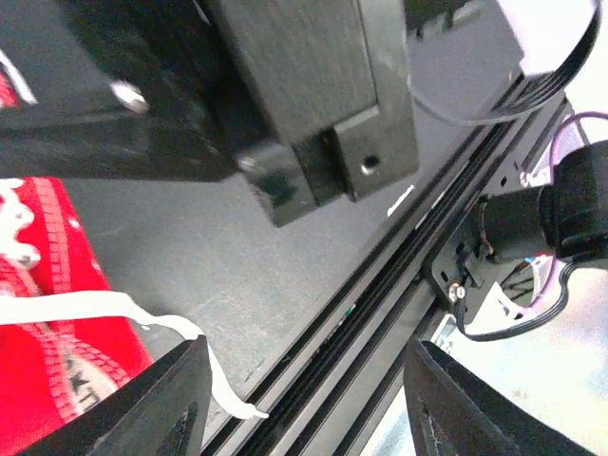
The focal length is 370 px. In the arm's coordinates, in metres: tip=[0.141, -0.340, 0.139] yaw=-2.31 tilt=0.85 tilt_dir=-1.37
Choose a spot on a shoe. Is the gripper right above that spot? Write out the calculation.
Shoe: at (44, 313)
Where the gripper would land: (177, 332)
Offset right in the picture: about -0.060 m
Offset up in the picture: about 0.011 m
Picture right, in the arm's axes = (cos(yaw), sin(yaw)) = (cos(-2.31), sin(-2.31)) = (-0.674, -0.739)
Picture up, in the arm's axes = (-sin(yaw), cos(yaw)) = (0.739, -0.674)
Move = offset right * picture right + offset up * picture up = -0.060 * (-0.674, -0.739) + 0.011 * (0.739, -0.674) = (0.049, 0.037) m
Target = tip + move = (0.141, -0.340) + (0.049, 0.037) = (0.190, -0.303) m
Length of the move = sqrt(0.049^2 + 0.037^2) = 0.061 m
Lined up (within 0.02 m)? 0.061 >= 0.02, so no
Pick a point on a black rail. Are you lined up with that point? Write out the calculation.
Black rail: at (399, 313)
Where the gripper would land: (177, 332)
Offset right in the picture: about 0.170 m
Offset up in the picture: about 0.009 m
Picture right, in the arm's axes = (cos(yaw), sin(yaw)) = (cos(-2.31), sin(-2.31)) = (-0.674, -0.739)
Picture up, in the arm's axes = (-sin(yaw), cos(yaw)) = (0.739, -0.674)
Move = offset right * picture right + offset up * picture up = 0.170 * (-0.674, -0.739) + 0.009 * (0.739, -0.674) = (-0.108, -0.132) m
Target = tip + move = (0.141, -0.340) + (-0.108, -0.132) = (0.033, -0.472) m
Length of the move = sqrt((-0.108)^2 + (-0.132)^2) = 0.171 m
Lined up (within 0.02 m)? 0.171 >= 0.02, so no
